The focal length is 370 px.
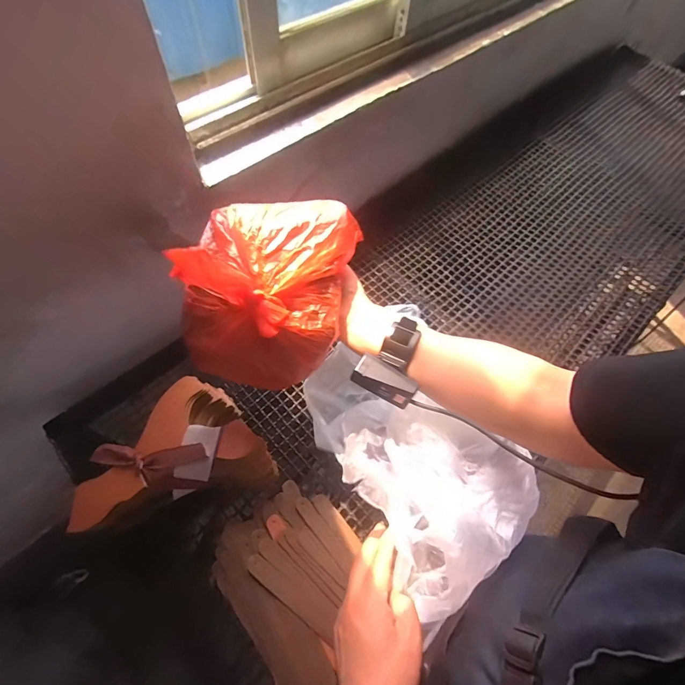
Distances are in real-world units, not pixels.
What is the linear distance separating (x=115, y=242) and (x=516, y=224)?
84.4 cm

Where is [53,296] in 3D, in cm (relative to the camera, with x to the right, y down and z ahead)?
(-39.3, -6.3, 50.6)

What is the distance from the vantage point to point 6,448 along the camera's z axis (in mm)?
587

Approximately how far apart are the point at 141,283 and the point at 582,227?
0.988 m

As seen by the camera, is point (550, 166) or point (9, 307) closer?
point (9, 307)

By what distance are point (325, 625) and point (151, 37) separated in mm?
694

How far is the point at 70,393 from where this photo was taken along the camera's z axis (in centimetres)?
59.7

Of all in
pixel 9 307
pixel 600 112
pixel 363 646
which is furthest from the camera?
pixel 600 112

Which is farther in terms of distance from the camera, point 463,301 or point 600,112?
point 600,112

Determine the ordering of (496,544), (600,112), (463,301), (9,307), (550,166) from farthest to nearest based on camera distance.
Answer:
(600,112)
(550,166)
(463,301)
(9,307)
(496,544)

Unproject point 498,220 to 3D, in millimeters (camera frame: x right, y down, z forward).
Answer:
(382, -298, 907)

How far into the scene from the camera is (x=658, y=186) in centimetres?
102.1

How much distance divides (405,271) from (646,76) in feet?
4.351

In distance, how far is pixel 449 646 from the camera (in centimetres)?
43.0

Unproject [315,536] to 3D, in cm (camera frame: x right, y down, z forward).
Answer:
(-3.9, 27.9, 53.6)

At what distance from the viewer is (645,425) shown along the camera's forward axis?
28.9cm

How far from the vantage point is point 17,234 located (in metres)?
0.456

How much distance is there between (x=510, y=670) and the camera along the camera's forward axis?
1.003 ft

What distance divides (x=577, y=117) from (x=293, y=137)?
3.425ft

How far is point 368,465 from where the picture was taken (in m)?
0.489

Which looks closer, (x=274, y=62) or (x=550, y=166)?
(x=274, y=62)

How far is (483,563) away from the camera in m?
0.354

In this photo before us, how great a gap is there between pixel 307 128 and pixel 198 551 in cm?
148.2
